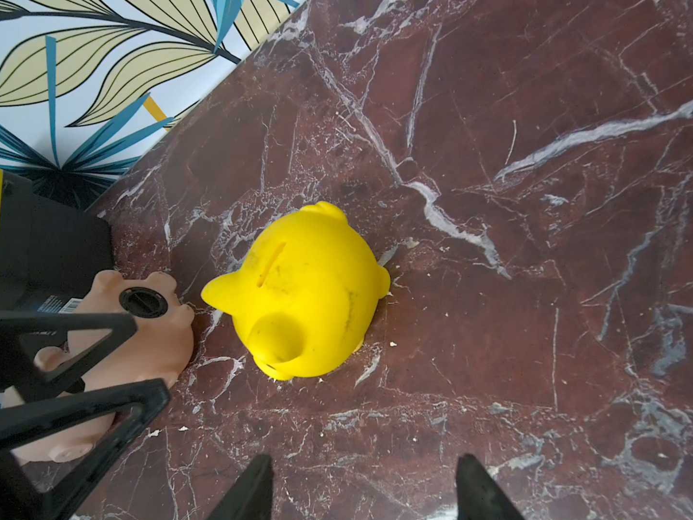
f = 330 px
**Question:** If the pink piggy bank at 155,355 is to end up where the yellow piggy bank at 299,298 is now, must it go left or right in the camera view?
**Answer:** Right

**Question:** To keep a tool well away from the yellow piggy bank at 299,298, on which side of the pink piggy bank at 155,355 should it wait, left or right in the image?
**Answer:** Left

